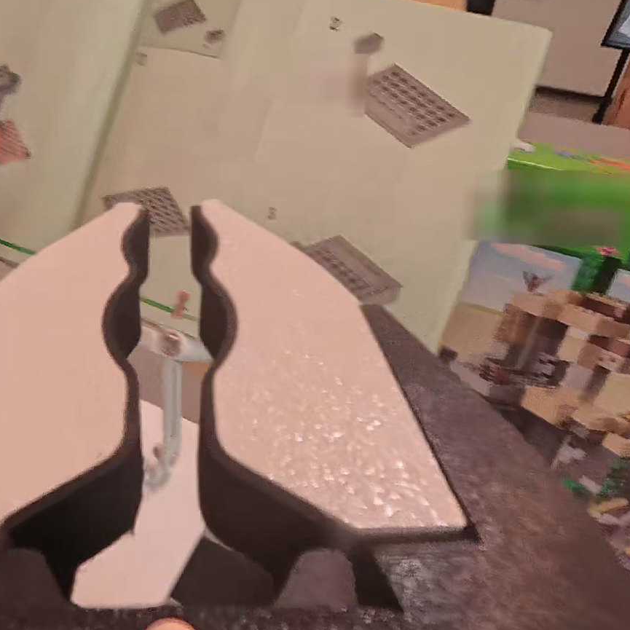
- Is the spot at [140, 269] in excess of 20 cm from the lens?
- no
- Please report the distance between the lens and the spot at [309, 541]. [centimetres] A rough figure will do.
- 7 cm
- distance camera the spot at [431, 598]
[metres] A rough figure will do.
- 0.07 m
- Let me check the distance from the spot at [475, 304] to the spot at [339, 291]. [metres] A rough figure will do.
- 0.25 m
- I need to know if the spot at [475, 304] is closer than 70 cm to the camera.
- yes
